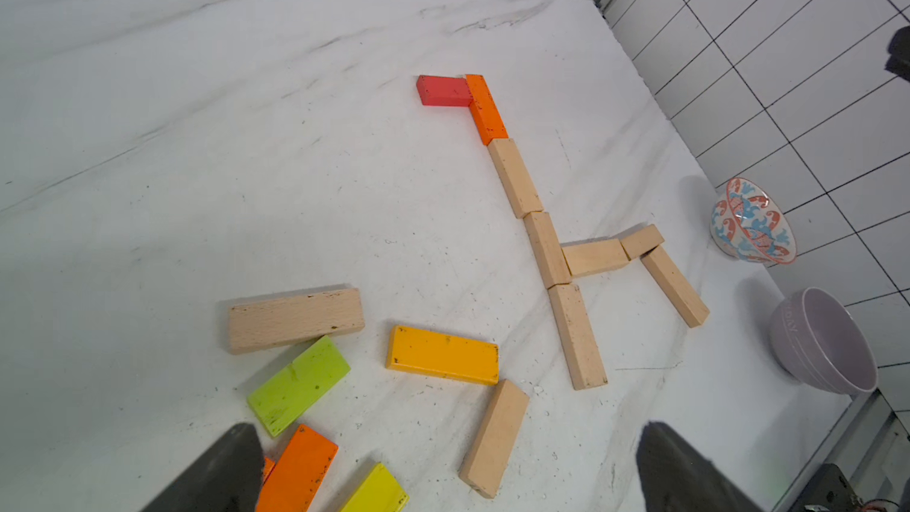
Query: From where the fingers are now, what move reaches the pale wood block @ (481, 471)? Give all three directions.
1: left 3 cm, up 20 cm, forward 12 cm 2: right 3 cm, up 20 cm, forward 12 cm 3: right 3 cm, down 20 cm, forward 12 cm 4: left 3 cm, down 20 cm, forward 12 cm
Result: 3
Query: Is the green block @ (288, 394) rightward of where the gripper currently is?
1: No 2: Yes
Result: 1
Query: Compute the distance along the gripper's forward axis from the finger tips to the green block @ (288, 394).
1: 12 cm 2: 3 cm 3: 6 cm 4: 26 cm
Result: 1
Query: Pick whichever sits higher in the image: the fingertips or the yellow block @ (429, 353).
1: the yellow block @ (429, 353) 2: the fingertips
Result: 1
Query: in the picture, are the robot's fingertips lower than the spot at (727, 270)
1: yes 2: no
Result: 1
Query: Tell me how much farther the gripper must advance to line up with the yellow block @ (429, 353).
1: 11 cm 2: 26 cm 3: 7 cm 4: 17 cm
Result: 4
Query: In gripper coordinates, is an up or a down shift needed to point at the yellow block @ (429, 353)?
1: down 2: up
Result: 1
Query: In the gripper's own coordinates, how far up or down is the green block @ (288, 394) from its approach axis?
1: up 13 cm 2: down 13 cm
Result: 2
